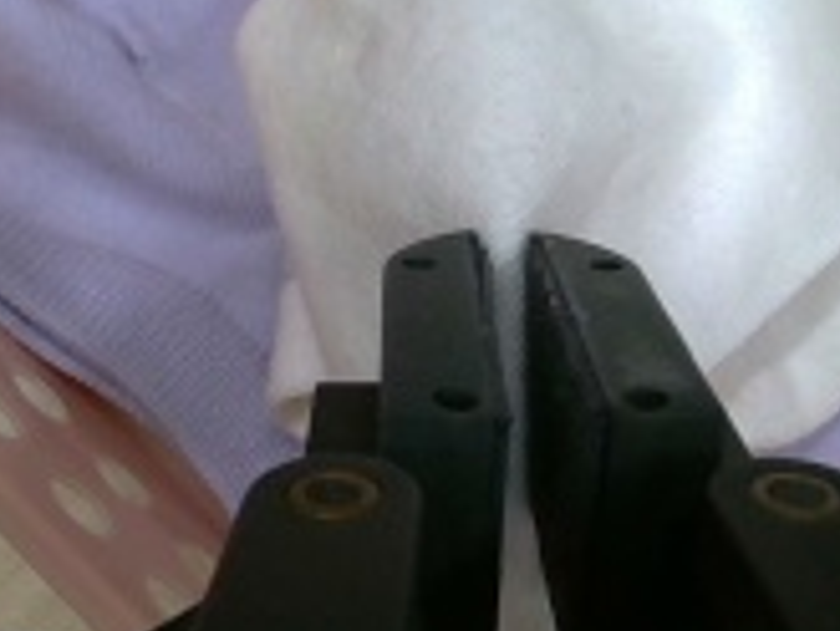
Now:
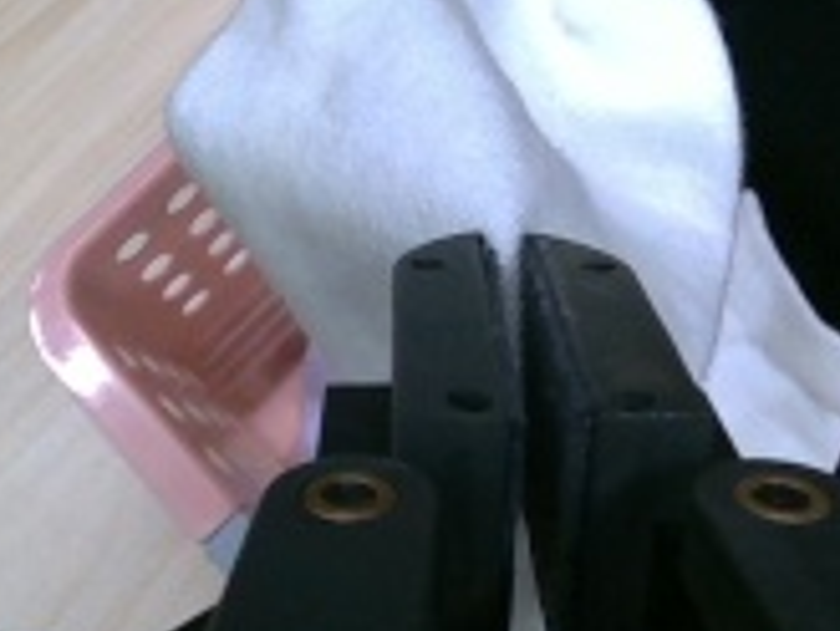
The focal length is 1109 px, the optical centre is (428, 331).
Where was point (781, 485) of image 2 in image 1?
on the gripper
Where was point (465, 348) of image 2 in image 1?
on the gripper
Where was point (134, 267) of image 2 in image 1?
out of view
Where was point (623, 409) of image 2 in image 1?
on the gripper
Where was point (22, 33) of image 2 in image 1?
out of view
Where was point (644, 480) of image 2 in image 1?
on the gripper
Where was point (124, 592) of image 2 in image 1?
out of view
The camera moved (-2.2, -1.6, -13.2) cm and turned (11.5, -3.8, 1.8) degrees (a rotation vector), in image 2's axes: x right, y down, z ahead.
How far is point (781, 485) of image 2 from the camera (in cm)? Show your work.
In image 1: it moves with the camera, so can't triangulate
Depth by eye ≈ 7.7 cm
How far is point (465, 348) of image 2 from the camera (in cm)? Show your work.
In image 1: it moves with the camera, so can't triangulate
Depth by eye ≈ 9.3 cm
